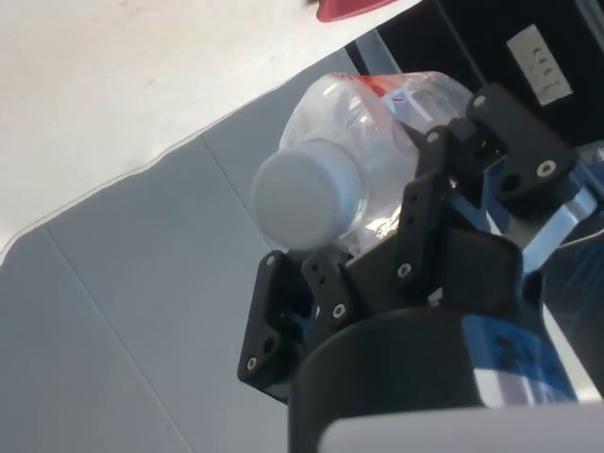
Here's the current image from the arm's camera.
Question: Does the camera see the surface at (242, 245) at a greater distance than the surface at (550, 93)?
Answer: No.

Question: How far is it from the surface at (63, 331) over to the surface at (345, 20)? (Unit: m) Leave out the unit.
Answer: 0.83

Question: What is the depth value of the surface at (220, 266)? (Unit: m) Leave out the unit.
Answer: 1.22

Question: Tell me whether the surface at (406, 29) is closer to the camera than the surface at (345, 20).
Answer: No.

Question: I need the depth offset of the surface at (63, 331) relative to the surface at (100, 56), please. (Unit: m) Leave out the unit.
Answer: 0.78

Question: What is the direct line distance between the surface at (100, 56) and the surface at (242, 245)? (Unit: m) Leave out the unit.
Answer: 0.89

Question: What is the distance between the surface at (220, 266) and the surface at (550, 93), measured point to point? (Unit: m) Leave out the unit.
Answer: 1.79

